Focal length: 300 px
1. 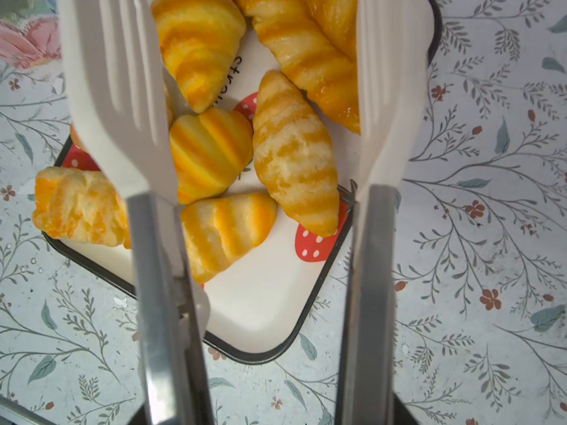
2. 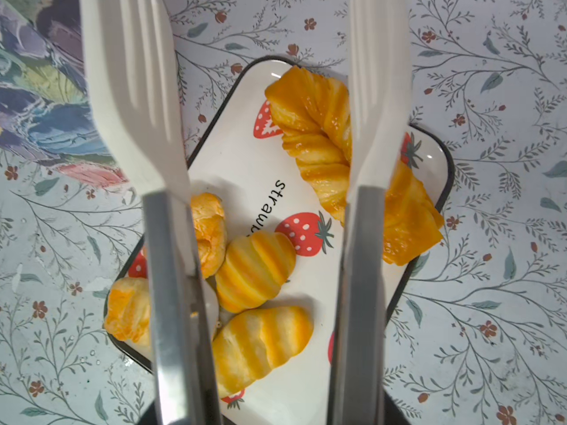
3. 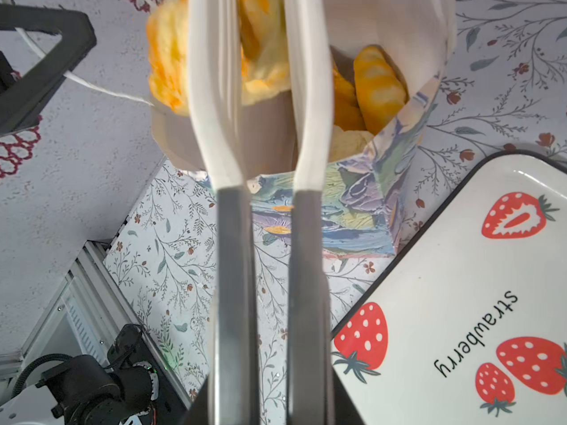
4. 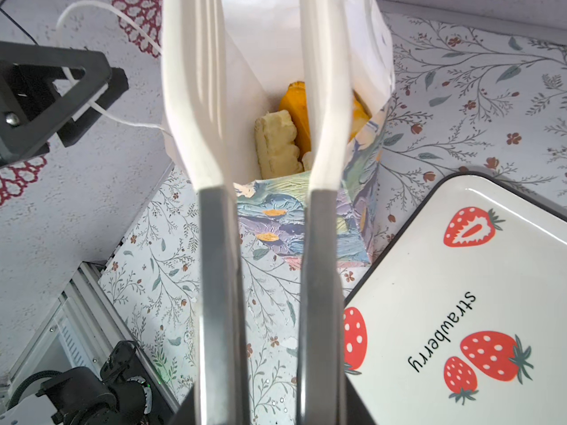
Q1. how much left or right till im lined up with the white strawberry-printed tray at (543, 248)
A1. Right: 30.9 centimetres

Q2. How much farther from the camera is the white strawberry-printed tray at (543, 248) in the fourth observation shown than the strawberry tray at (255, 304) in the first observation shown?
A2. 6.4 centimetres

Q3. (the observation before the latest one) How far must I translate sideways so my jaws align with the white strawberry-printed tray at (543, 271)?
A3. Right: 27.4 centimetres

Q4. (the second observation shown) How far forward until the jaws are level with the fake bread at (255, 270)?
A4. Approximately 16.7 centimetres

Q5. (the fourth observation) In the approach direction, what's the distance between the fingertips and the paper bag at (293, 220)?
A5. Approximately 16.7 centimetres

